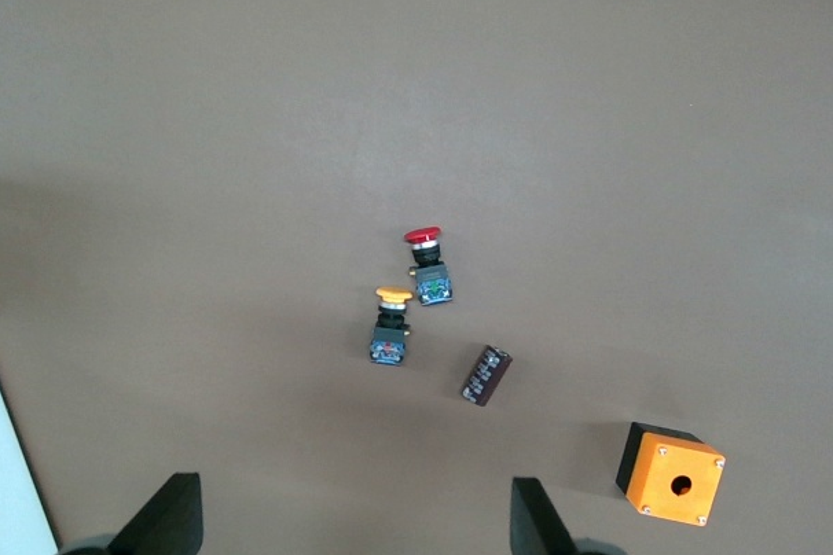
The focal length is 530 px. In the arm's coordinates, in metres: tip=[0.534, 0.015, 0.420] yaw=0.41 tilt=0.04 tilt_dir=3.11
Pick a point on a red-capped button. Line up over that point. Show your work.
Red-capped button: pixel (425, 234)
Going straight down, the gripper lands at: (395, 315)
Offset right in the picture ≈ 0.033 m
Offset up in the picture ≈ 0.085 m
Picture right, in the arm's axes = (cos(yaw), sin(yaw)) = (cos(0.41), sin(0.41)) = (0.917, 0.399)
Picture up, in the arm's axes = (-sin(yaw), cos(yaw)) = (-0.399, 0.917)
Move = offset right · picture right + offset up · picture up = 0.033 · (0.917, 0.399) + 0.085 · (-0.399, 0.917) = (-0.004, 0.091) m
Target = tip + move = (0.534, 0.015) + (-0.004, 0.091) = (0.530, 0.106) m
Length of the move = √((-0.004)² + 0.091²) = 0.091 m
Lined up before the move (within 0.02 m)? 0.091 ≥ 0.02, so no
